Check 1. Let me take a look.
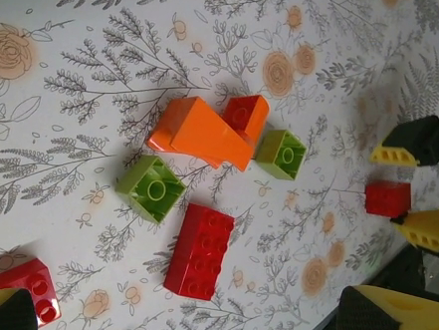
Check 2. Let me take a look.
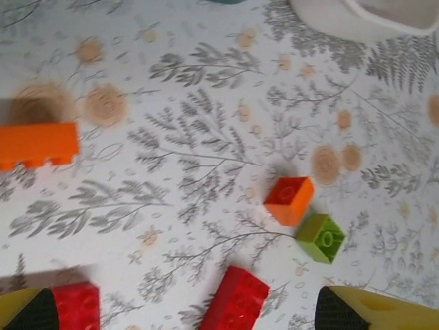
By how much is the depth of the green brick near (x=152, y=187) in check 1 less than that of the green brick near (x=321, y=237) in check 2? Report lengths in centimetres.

8.2

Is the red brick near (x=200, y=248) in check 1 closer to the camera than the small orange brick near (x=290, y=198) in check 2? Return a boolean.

true

